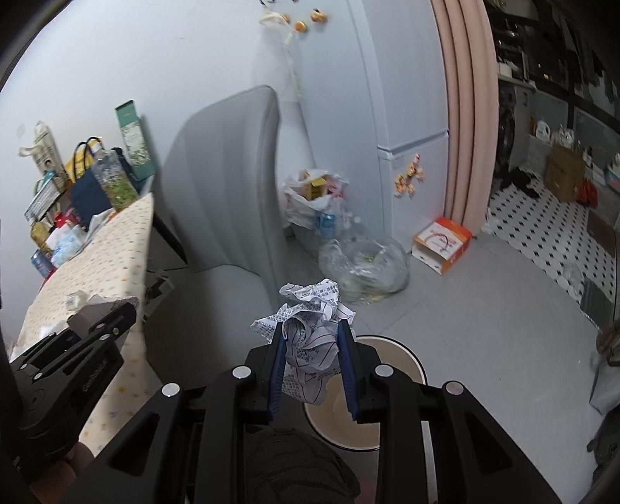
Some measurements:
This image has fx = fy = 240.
Question: How far back from the lens is the point at x=293, y=105 in centimetres? Digits only.
Answer: 97.5

Question: What depth does the camera see the point at x=496, y=299 at in centimetres? Digits only.
Answer: 83.6

Question: Between the point at x=224, y=100 and the point at x=354, y=352, which is at greater depth?
Answer: point at x=224, y=100

Question: Would the point at x=465, y=422 be more than 2 cm from the camera in this shot?
Answer: Yes.

Question: Of the two, the point at x=415, y=310 and the point at x=359, y=363, which is closest to the camera?
Answer: point at x=359, y=363

